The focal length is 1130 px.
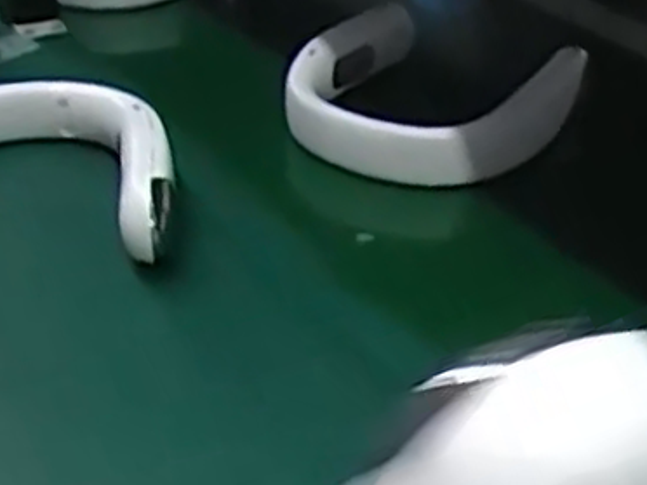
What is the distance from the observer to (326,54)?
2.823 feet

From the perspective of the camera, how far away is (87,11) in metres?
1.038

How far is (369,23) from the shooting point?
0.913 m

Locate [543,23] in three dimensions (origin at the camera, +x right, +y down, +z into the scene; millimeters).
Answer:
(212, -211, 1086)

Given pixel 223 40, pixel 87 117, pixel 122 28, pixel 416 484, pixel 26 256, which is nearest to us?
pixel 416 484

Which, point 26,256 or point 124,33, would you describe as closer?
point 26,256

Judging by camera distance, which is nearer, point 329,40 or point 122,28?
point 329,40

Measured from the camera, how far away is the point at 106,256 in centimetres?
65.7

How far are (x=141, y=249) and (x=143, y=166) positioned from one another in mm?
73

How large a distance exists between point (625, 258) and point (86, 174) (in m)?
0.872

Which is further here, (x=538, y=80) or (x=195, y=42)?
(x=195, y=42)

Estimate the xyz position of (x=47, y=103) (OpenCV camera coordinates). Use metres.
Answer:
(-0.188, -0.095, 0.764)

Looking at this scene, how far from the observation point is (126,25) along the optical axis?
3.401 feet

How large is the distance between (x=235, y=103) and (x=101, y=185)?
0.183 metres

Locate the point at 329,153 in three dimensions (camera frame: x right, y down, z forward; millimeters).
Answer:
(4, -65, 828)

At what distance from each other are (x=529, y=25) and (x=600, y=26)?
0.222ft

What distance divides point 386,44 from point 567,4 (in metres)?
0.250

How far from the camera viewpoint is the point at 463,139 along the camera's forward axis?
0.803 m

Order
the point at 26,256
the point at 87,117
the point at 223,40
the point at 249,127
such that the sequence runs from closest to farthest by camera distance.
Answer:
the point at 26,256 < the point at 87,117 < the point at 249,127 < the point at 223,40

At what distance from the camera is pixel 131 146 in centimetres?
72.7

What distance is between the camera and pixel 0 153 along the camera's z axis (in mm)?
771

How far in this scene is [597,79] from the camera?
3.781 ft

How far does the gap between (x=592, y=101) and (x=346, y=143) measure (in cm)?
46.1
